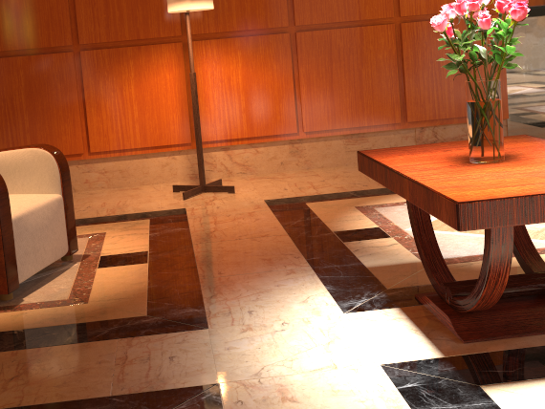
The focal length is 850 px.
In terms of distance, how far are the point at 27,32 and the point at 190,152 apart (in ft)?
4.89

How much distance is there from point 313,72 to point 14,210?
3135 mm

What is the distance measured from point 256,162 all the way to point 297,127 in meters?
0.41

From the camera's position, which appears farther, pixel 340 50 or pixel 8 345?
pixel 340 50

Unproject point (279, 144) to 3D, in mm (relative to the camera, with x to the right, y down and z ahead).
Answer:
(53, -454, 6429)

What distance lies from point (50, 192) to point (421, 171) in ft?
6.56

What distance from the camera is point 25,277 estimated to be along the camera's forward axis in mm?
3740

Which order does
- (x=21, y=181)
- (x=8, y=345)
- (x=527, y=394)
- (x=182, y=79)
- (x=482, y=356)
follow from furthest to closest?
(x=182, y=79) → (x=21, y=181) → (x=8, y=345) → (x=482, y=356) → (x=527, y=394)

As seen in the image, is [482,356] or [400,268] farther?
[400,268]

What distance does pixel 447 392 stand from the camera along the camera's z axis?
2478mm

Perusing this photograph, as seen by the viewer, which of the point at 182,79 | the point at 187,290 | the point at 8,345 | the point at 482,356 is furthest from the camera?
the point at 182,79

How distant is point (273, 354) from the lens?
2.85 metres

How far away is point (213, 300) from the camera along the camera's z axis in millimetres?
3455

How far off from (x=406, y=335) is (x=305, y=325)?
1.22 feet

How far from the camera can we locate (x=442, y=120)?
21.4 ft

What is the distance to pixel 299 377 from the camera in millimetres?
2645

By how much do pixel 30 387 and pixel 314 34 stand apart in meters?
4.14

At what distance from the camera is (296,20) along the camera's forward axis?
6.22 metres

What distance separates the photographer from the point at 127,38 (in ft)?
19.9

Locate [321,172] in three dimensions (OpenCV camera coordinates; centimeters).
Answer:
(36, -24, 630)

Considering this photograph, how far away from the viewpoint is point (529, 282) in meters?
3.05

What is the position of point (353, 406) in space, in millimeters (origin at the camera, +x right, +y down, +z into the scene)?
(221, 555, 2428)

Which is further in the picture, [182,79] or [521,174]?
[182,79]
